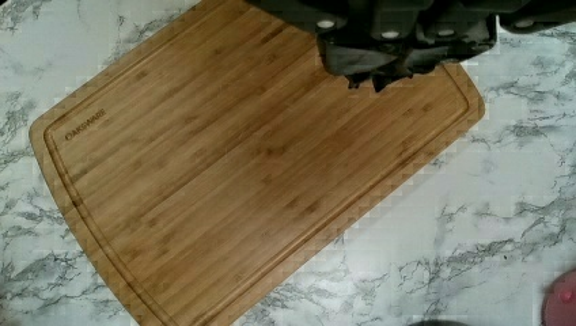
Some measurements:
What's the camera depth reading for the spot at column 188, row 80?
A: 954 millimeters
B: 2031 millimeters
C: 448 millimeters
C: 448 millimeters
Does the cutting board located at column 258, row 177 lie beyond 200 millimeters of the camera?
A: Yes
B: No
A: Yes
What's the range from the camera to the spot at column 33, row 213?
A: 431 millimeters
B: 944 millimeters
A: 431 millimeters
